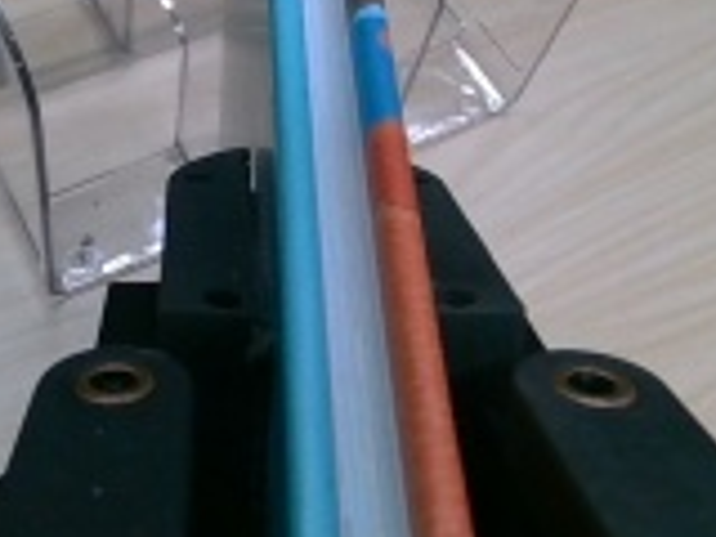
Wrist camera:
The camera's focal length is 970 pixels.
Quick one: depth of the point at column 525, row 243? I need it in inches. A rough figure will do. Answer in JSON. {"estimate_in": 18}
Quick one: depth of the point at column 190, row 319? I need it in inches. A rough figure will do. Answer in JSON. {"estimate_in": 3}
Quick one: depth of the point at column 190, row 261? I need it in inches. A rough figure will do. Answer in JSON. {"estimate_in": 4}
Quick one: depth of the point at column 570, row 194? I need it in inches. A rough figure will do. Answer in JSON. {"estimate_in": 18}
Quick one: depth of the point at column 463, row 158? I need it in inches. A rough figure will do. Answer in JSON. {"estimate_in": 18}
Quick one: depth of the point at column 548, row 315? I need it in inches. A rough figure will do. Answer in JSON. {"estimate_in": 17}
